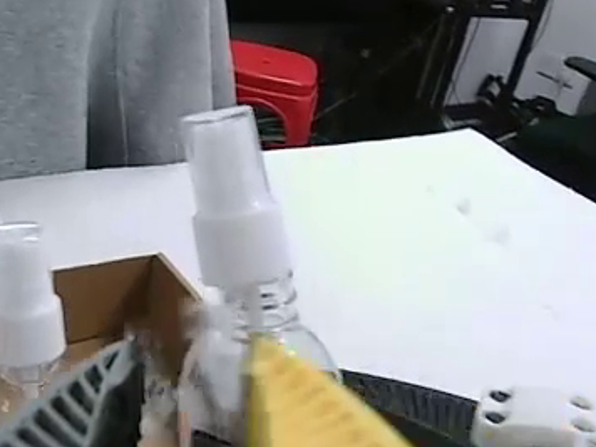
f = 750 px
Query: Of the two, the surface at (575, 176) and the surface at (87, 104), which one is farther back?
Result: surface at (575, 176)
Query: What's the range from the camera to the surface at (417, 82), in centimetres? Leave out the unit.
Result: 196.5
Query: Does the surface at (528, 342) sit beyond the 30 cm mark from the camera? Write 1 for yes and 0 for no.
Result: 1
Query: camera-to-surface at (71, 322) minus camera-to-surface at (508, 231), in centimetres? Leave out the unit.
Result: -25.3
